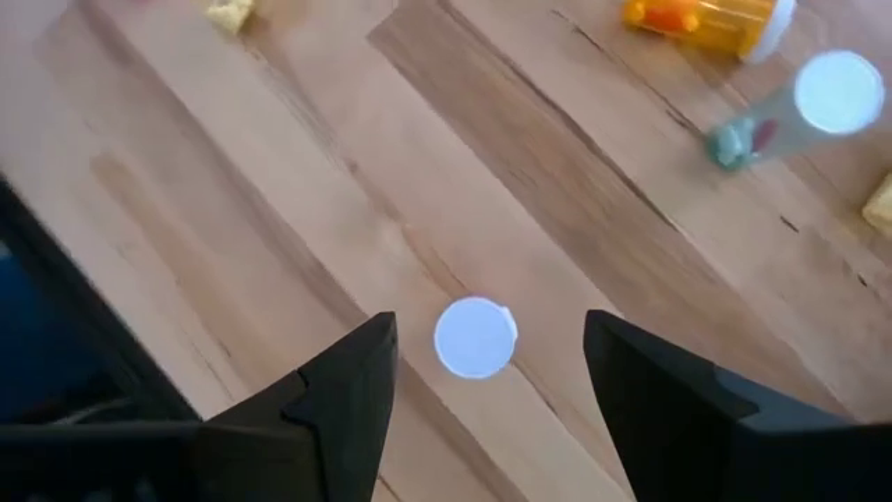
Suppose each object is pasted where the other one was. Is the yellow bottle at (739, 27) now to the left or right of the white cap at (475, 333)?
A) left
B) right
A)
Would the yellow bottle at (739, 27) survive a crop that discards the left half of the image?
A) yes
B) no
A)
